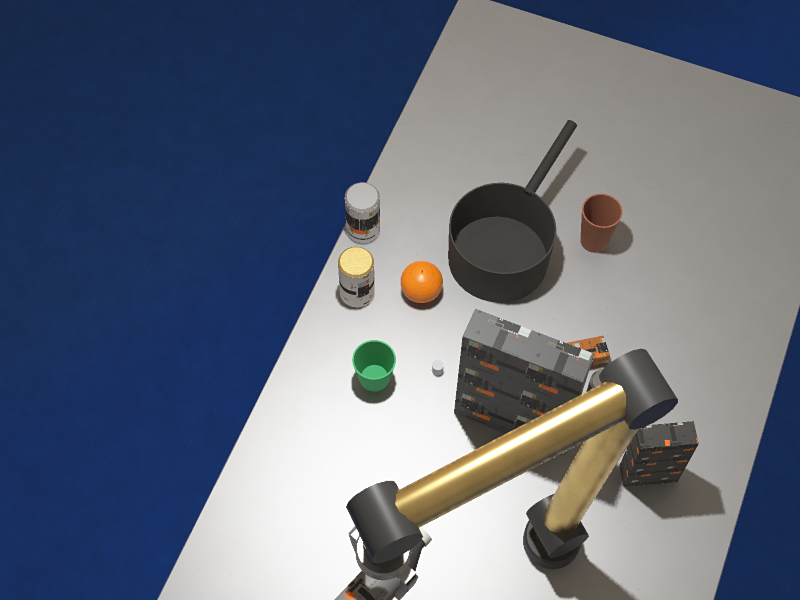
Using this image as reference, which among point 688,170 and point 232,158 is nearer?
point 688,170

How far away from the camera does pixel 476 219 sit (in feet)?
8.346

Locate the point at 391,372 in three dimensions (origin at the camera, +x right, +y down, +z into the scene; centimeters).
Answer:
(-1.5, 13.0, 231.4)

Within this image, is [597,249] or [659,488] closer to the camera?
[659,488]

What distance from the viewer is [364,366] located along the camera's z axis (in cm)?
238.4

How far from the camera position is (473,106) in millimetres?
2685

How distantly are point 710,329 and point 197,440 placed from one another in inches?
56.60

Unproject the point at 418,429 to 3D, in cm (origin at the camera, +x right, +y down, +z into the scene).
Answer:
(3.3, 23.4, 233.7)

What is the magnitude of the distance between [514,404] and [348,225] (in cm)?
51.5

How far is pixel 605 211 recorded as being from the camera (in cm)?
248.7

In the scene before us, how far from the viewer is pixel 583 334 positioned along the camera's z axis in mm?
2432

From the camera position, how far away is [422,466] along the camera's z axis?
2.303 m

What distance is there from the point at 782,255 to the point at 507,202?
546mm

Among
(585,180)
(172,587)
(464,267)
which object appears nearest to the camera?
(172,587)

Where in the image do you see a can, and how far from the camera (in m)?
(356, 276), 2.350 m

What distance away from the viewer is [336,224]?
3.627 meters

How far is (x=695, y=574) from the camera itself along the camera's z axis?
2.213 m

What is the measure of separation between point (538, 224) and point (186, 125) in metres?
1.604
